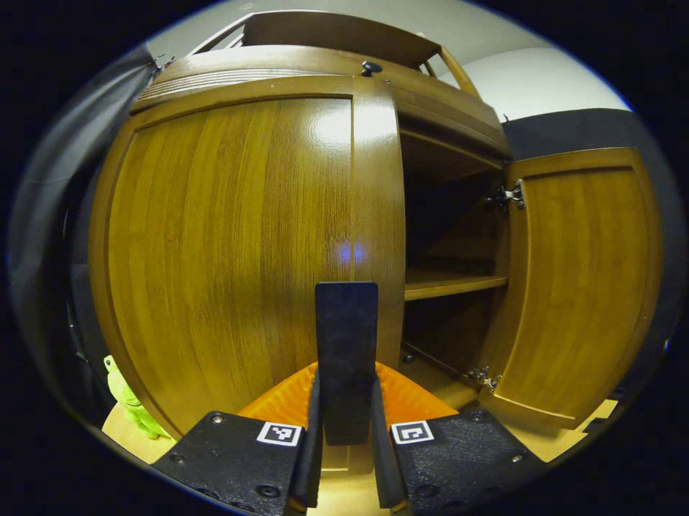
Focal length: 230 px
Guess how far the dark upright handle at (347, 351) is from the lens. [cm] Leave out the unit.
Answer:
10.8
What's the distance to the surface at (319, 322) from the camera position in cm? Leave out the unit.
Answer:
11.0
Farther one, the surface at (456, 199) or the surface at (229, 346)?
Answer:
surface at (456, 199)
